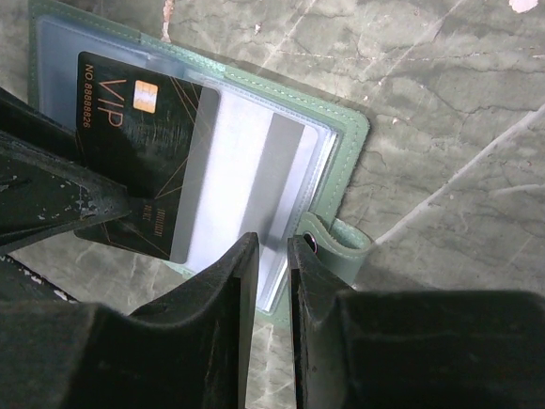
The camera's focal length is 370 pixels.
sensor-to-pixel 494,86 distance: 11 cm.
front-most of pixel 297,149, pixel 458,19: Pixel 458,19.
farther from lens, pixel 487,7 or pixel 116,251: Pixel 116,251.
lens-to-pixel 288,70 distance: 13 cm.
distance pixel 288,70 to pixel 458,19: 6 cm.
3D distance between pixel 297,149 and pixel 116,251: 13 cm.
